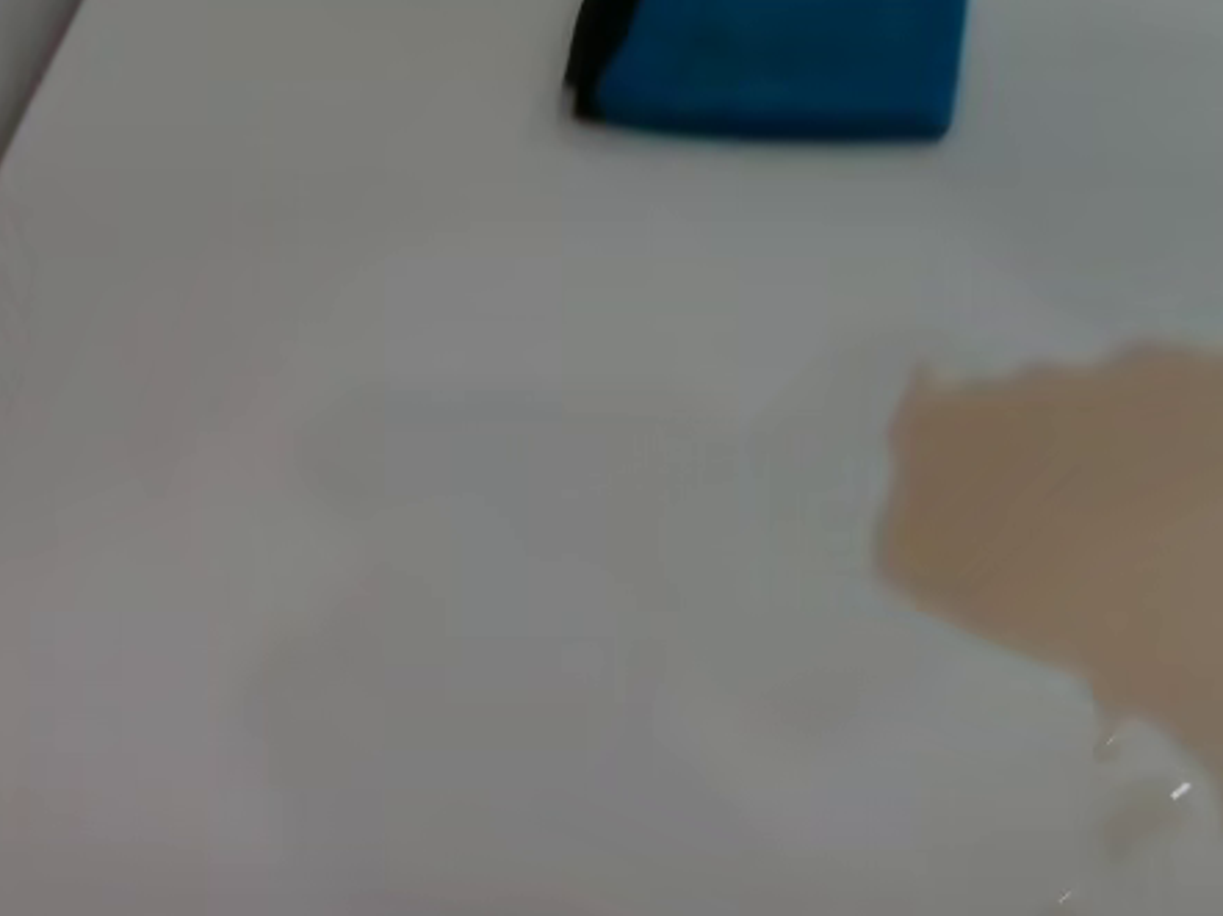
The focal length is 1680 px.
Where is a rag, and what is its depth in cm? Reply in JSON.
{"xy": [781, 17], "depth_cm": 51.3}
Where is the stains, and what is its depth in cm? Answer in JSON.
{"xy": [1155, 554], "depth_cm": 40.7}
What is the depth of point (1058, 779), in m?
0.376
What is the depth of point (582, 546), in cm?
42.0
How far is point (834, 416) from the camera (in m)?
0.437
